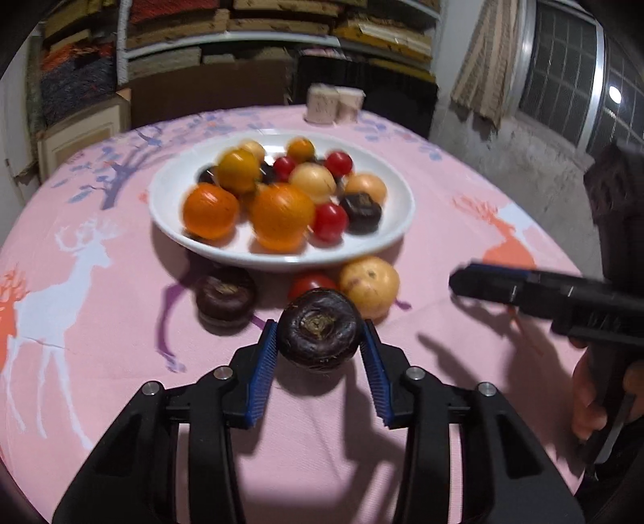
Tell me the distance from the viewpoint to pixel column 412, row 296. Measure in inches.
7.1 in from the camera.
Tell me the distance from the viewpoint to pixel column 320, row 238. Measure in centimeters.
Somewhere near 18.8 cm.
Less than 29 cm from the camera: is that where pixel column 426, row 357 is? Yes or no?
Yes
